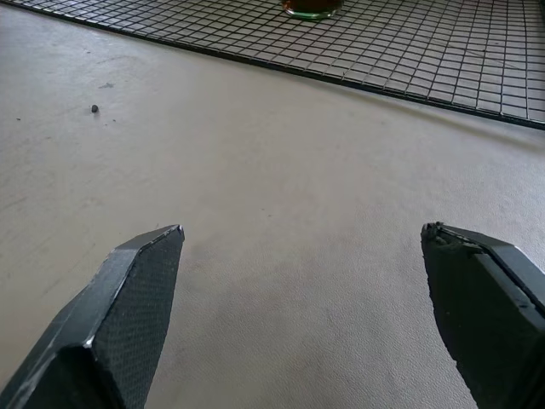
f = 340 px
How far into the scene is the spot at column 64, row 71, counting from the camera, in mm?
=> Looks like 219 mm.
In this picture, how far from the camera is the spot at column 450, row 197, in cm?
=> Around 14.3 cm.
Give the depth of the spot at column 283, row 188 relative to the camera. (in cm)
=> I'd say 14.7 cm.
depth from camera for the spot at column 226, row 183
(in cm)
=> It's roughly 14.9 cm from the lens.
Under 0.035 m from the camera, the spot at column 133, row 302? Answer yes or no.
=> no
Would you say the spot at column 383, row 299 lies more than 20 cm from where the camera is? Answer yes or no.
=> no
